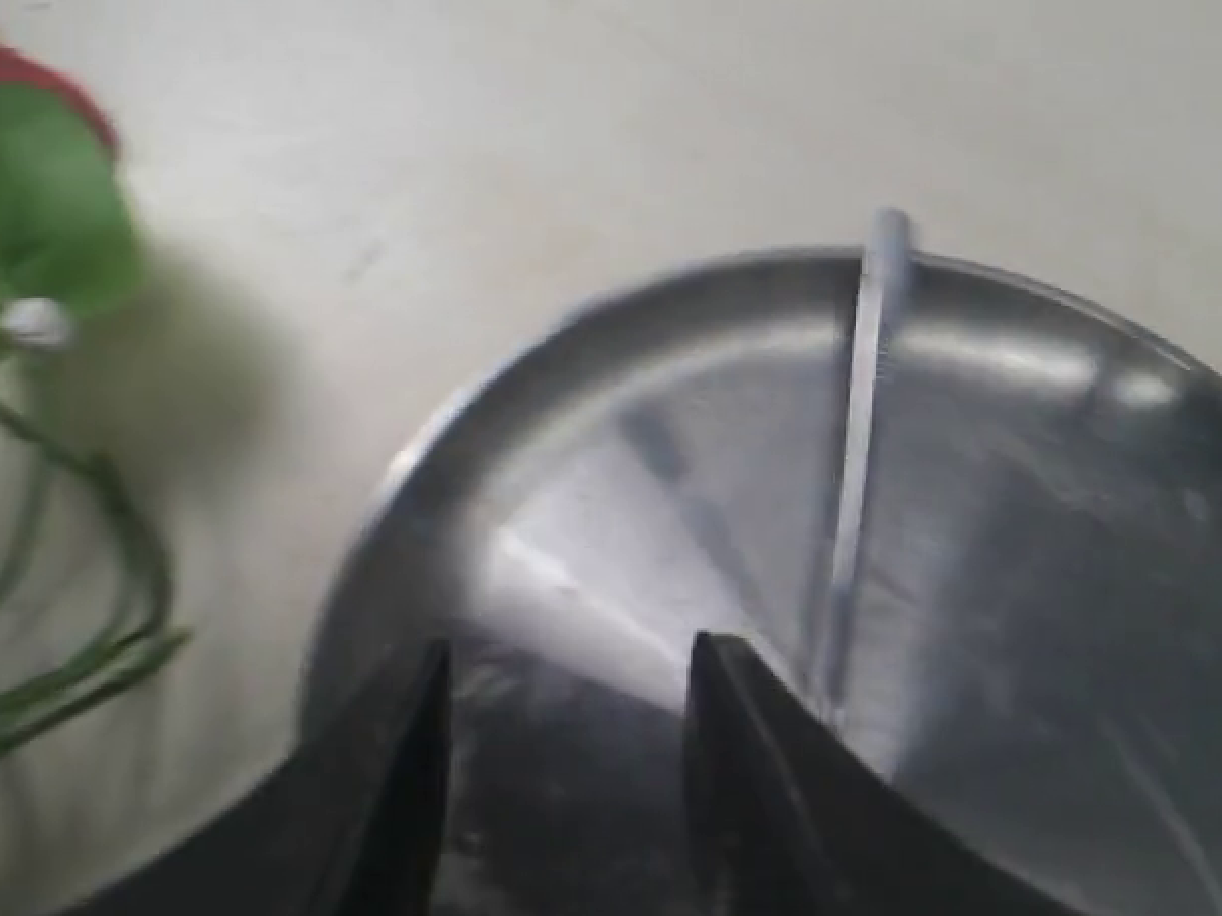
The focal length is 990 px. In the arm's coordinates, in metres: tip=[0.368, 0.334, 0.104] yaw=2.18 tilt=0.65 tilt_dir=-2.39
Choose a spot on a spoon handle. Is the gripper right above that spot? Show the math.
Spoon handle: at (854, 474)
Where the gripper would land: (613, 716)
Offset right in the picture ~ 0.058 m
Offset up in the picture ~ 0.057 m
Picture right, in the arm's axes = (cos(yaw), sin(yaw)) = (cos(2.18), sin(2.18)) = (-0.572, 0.820)
Picture up, in the arm's axes = (-sin(yaw), cos(yaw)) = (-0.820, -0.572)
Move = offset right * picture right + offset up * picture up = 0.058 * (-0.572, 0.820) + 0.057 * (-0.820, -0.572) = (-0.080, 0.015) m
Goal = tip + move = (0.368, 0.334) + (-0.080, 0.015) = (0.288, 0.349) m
Length of the move = sqrt((-0.080)**2 + 0.015**2) = 0.081 m
Lined up (within 0.02 m)? 0.081 >= 0.02, so no
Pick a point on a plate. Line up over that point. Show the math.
Plate: at (1061, 524)
Where the gripper would land: (613, 716)
Offset right in the picture ~ 0.106 m
Offset up in the picture ~ 0.045 m
Picture right, in the arm's axes = (cos(yaw), sin(yaw)) = (cos(2.18), sin(2.18)) = (-0.572, 0.820)
Picture up, in the arm's axes = (-sin(yaw), cos(yaw)) = (-0.820, -0.572)
Move = offset right * picture right + offset up * picture up = 0.106 * (-0.572, 0.820) + 0.045 * (-0.820, -0.572) = (-0.098, 0.061) m
Goal = tip + move = (0.368, 0.334) + (-0.098, 0.061) = (0.270, 0.395) m
Length of the move = sqrt((-0.098)**2 + 0.061**2) = 0.115 m
Lined up before moving (within 0.02 m)? 0.115 >= 0.02, so no
